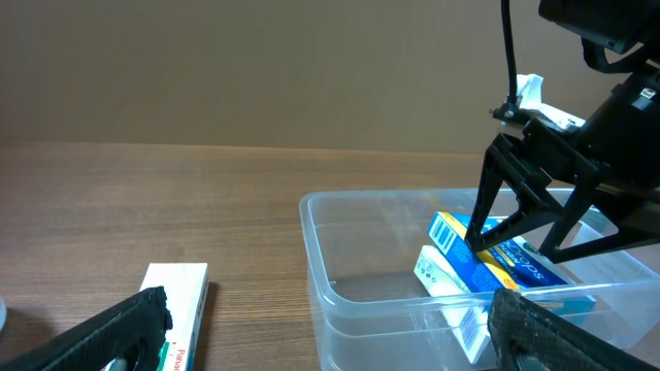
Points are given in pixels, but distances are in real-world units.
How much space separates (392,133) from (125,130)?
46.8 cm

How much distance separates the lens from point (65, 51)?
0.490m

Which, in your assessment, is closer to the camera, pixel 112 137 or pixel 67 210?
pixel 67 210

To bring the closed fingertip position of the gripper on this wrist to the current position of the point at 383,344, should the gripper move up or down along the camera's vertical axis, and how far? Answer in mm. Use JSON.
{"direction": "down", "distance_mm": 72}

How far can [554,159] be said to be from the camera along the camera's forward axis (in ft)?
0.686

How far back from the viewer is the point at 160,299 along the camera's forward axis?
0.301ft

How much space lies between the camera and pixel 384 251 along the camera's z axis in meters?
0.337

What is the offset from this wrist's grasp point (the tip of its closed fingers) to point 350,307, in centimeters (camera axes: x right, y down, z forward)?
(1.2, 3.7, 9.9)

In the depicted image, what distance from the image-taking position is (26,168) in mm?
473

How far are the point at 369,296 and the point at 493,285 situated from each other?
12.0cm

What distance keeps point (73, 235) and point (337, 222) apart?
0.966ft

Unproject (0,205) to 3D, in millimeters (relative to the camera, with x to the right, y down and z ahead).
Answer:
(-393, 23, 394)

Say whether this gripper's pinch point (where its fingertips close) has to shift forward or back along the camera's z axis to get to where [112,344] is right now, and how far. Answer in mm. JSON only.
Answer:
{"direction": "back", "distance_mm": 23}

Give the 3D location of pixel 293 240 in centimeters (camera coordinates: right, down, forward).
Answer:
(-4.4, 6.3, 39.1)

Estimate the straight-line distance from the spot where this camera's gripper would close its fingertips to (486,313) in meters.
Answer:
0.169

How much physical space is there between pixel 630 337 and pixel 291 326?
29.3 centimetres

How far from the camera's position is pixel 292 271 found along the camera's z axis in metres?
0.348

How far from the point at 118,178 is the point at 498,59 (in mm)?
640

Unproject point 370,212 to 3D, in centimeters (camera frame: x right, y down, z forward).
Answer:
(3.6, 2.4, 30.9)

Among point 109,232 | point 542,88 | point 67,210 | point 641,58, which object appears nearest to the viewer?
point 641,58

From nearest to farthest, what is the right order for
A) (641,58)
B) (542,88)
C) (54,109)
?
(641,58) < (54,109) < (542,88)

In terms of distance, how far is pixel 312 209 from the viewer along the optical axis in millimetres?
284

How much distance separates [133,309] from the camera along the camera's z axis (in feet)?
0.260

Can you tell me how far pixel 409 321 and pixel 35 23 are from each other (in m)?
0.619

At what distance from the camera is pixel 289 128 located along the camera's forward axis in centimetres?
59.8

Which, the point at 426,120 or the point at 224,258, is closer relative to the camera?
the point at 224,258

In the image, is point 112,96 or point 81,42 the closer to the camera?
point 81,42
